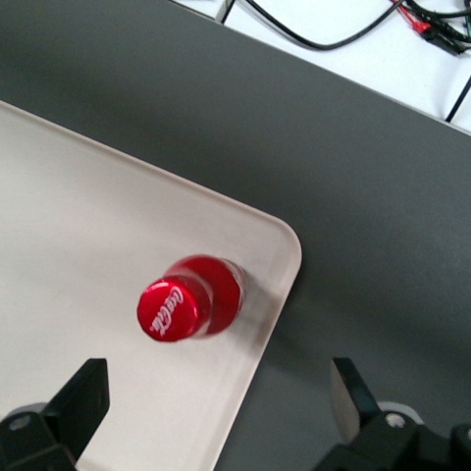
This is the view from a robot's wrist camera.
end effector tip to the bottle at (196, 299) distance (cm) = 5.1
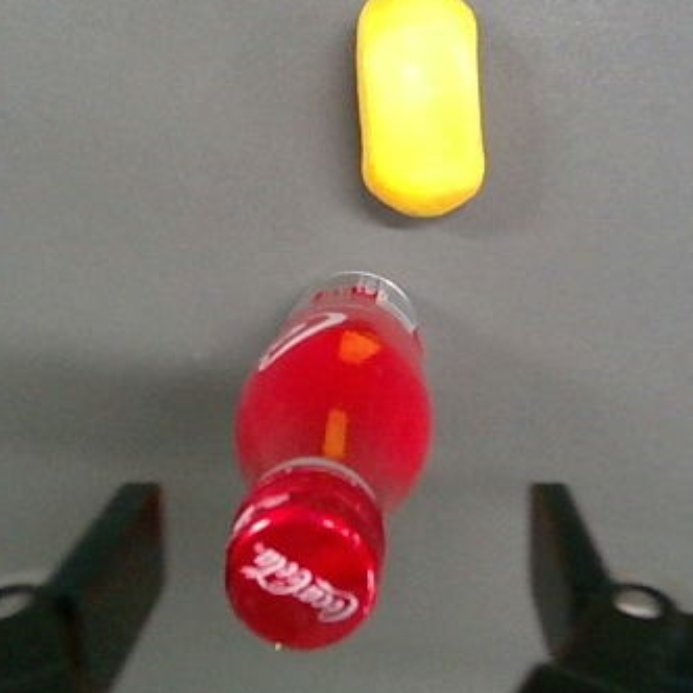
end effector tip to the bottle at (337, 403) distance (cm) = 3.0
